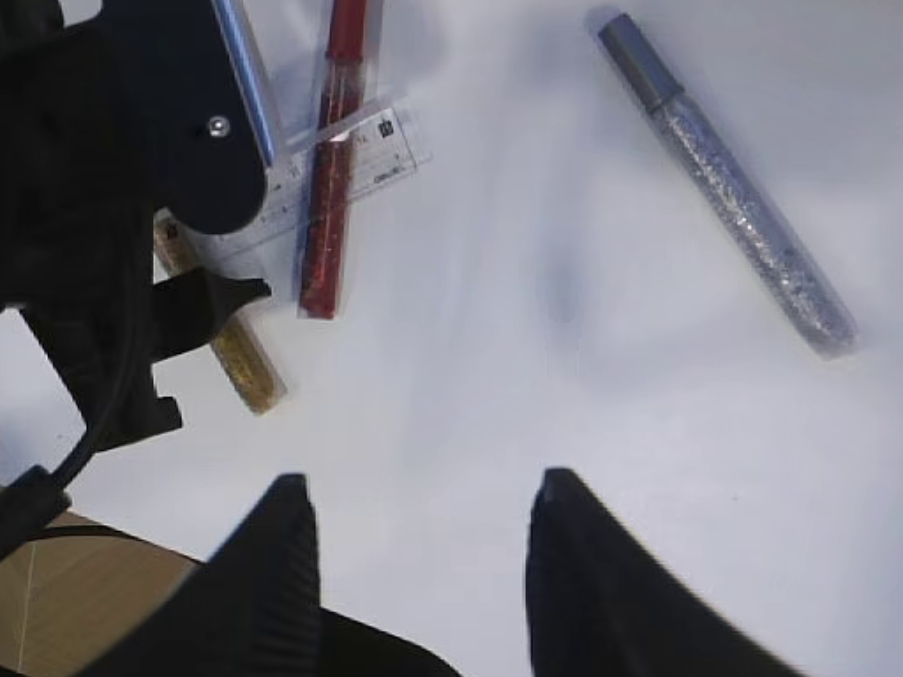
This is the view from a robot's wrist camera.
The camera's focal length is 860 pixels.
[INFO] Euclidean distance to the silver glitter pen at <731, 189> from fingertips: 7.7 in
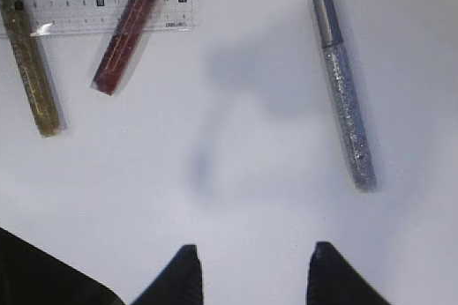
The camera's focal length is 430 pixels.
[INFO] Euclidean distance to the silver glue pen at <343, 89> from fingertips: 7.0 in
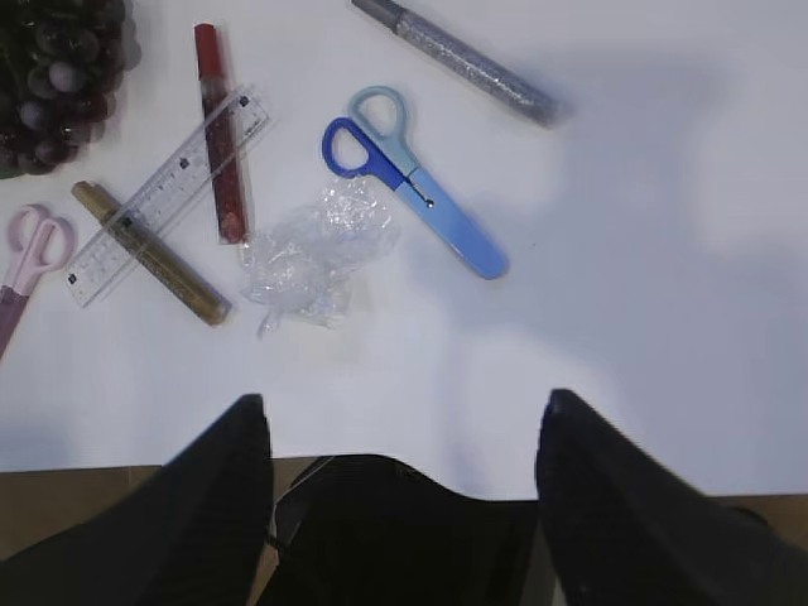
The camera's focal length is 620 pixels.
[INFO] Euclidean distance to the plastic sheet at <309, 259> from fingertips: 8.4 in
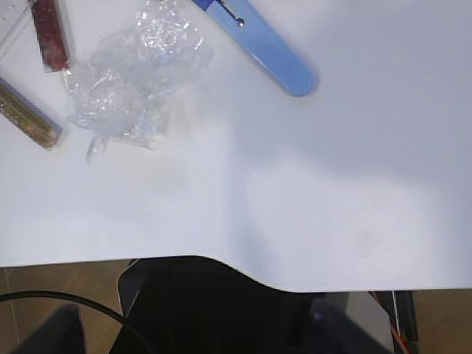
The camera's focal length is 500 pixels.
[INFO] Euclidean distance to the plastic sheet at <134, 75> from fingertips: 8.1 in
